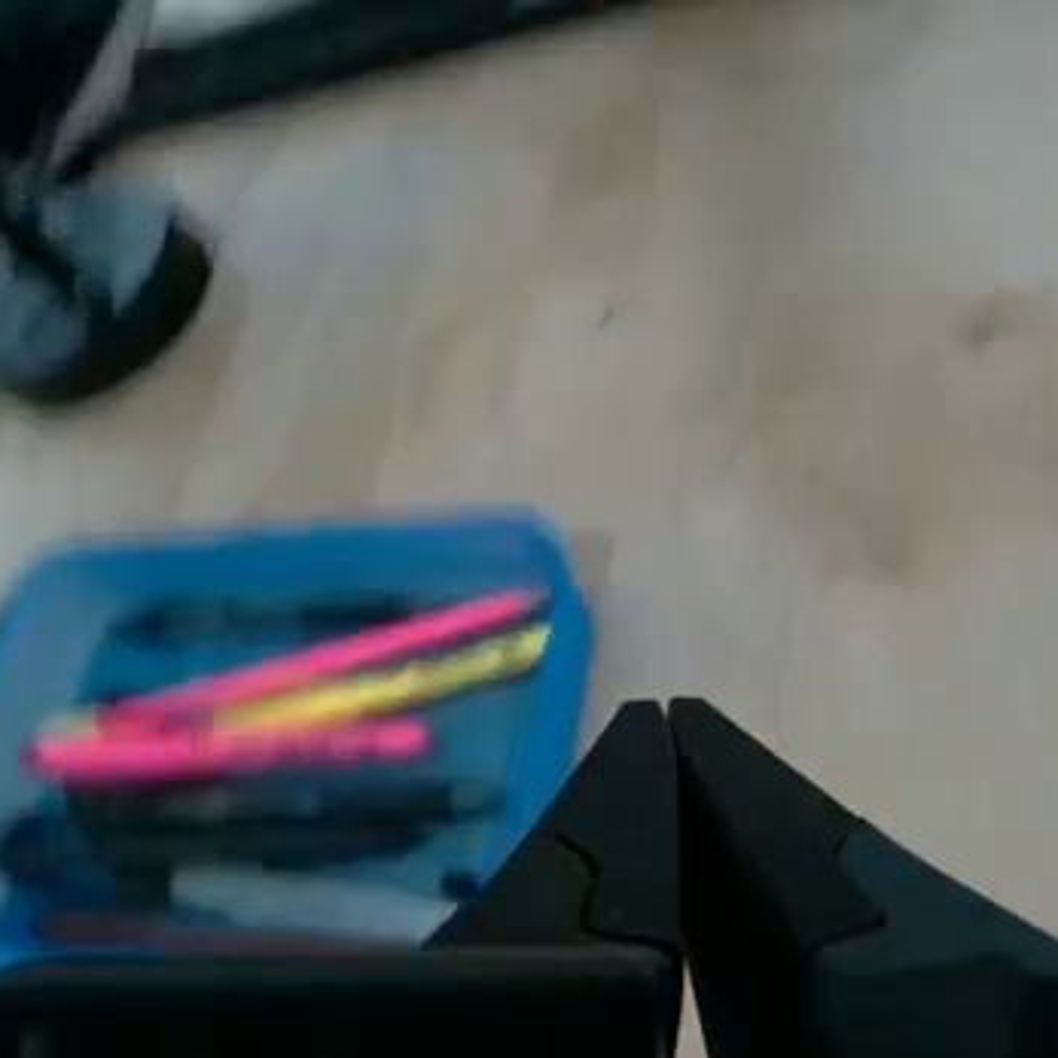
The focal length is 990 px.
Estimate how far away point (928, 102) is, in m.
0.383
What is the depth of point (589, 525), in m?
0.340
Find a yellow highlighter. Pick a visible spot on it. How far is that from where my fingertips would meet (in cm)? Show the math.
Where the fingertips would meet: at (654, 731), depth ≈ 11.0 cm
Yellow highlighter: at (388, 690), depth ≈ 31.9 cm
Forward = object depth - fingertip depth = 31.9 - 11.0 = 20.9 cm
Right of the fingertips ≈ -6.6 cm
Down from the fingertips ≈ 2.3 cm
Straight-line distance = √(forward² + right² + down²) = √(20.9² + (-6.6)² + 2.3²) = 22.0 cm
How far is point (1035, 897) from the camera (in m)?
0.234
